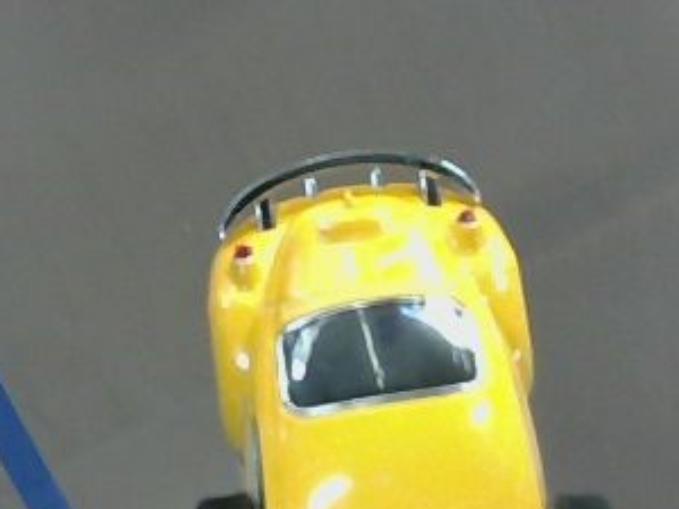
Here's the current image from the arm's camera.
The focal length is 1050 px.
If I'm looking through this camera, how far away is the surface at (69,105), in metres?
0.284
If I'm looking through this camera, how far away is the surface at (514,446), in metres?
0.139
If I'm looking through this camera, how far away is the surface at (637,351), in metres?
0.329
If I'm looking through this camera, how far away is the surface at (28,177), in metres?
0.284
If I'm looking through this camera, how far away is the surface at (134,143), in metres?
0.289
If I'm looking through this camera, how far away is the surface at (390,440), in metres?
0.136
